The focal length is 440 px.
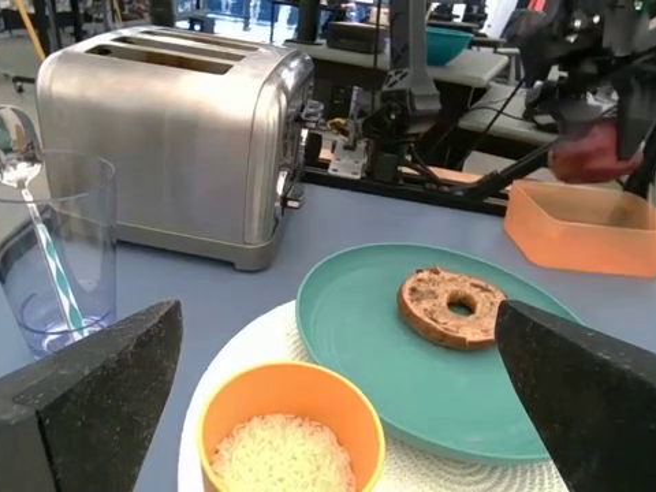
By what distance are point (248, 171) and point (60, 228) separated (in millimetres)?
184

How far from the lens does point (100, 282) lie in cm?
30.0

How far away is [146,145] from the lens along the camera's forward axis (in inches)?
15.86

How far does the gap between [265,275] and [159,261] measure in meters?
0.112

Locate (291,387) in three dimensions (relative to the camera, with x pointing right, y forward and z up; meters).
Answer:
(-0.019, 0.223, -0.072)

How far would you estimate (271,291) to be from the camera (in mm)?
437

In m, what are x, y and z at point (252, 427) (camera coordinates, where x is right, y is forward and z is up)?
(-0.038, 0.219, -0.091)

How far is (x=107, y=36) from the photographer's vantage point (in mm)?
444

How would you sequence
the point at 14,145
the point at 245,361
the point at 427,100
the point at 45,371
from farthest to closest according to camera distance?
the point at 427,100 > the point at 245,361 > the point at 14,145 > the point at 45,371

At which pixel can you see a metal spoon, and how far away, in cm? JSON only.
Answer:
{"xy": [6, 140], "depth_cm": 25.9}

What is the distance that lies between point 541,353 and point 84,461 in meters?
0.086

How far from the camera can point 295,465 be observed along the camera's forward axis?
0.206 m

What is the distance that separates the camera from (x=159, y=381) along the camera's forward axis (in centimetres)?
8.9

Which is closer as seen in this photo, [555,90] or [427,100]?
[555,90]

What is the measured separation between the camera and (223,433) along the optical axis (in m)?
0.209

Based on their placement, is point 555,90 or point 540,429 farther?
point 555,90

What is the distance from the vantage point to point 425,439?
0.903 feet

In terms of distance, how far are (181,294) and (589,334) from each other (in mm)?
377
